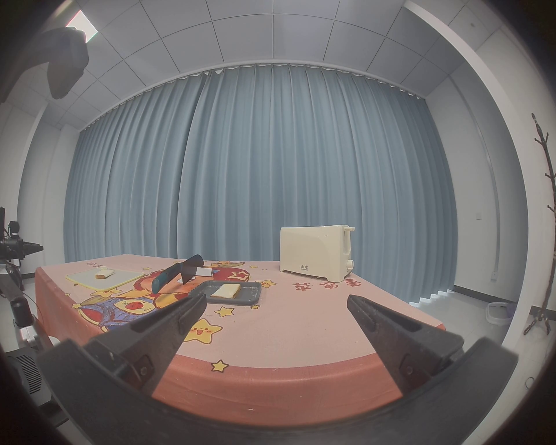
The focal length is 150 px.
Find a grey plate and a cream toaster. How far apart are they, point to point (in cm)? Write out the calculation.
Grey plate: pixel (250, 292), depth: about 33.8 cm
Cream toaster: pixel (319, 251), depth: about 42.6 cm
Gap in the image plane: about 20.6 cm
Depth gap = 42.6 - 33.8 = 8.8 cm
Distance = sqrt(gap in the image plane^2 + depth gap^2) = sqrt(20.6^2 + 8.8^2) = 22.4 cm
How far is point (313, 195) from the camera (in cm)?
124.0
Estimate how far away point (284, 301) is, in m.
0.299
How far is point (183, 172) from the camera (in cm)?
118.6
